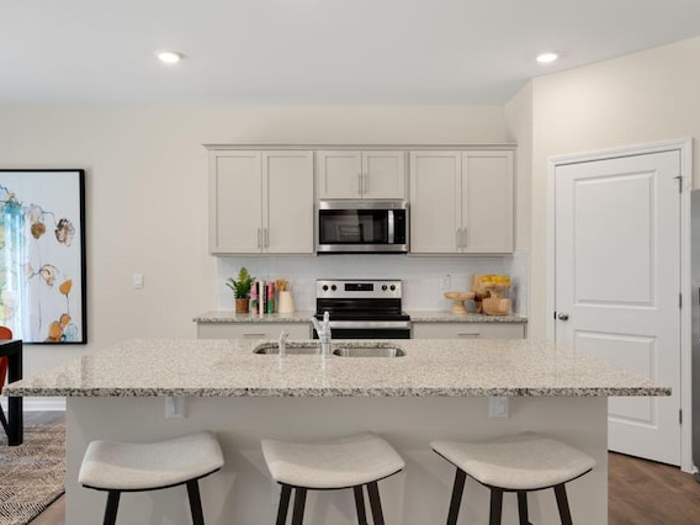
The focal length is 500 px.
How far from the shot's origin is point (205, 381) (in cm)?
172

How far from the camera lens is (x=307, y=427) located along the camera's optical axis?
1.98 meters

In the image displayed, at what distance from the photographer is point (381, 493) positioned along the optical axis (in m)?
1.98

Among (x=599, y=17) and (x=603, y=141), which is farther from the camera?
(x=603, y=141)

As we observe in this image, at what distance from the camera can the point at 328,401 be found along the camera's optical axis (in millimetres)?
1979

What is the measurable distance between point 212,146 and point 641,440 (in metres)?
3.68

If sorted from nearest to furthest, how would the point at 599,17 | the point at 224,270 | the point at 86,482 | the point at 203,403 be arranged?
the point at 86,482, the point at 203,403, the point at 599,17, the point at 224,270

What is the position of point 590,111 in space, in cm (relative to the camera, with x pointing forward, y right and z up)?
(351, 166, 104)

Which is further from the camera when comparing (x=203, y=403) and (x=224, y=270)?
(x=224, y=270)

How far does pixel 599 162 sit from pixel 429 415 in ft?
7.87

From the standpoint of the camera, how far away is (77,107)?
428 centimetres

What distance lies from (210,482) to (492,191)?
3.04 meters

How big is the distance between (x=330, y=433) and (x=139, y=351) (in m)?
0.95

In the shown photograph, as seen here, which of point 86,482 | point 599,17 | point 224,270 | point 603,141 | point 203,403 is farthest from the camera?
point 224,270

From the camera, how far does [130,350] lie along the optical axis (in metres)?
2.27

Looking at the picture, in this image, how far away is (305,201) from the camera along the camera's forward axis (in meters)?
3.98

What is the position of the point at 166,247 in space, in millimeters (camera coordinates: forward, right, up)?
(4325, -1588, 133)

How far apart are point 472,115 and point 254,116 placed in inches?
74.4

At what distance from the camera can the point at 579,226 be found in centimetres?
355

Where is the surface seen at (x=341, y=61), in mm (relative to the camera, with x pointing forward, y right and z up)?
(3412, -56, 1367)

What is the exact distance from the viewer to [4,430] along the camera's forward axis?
369 centimetres

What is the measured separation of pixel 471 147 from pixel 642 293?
5.34 ft
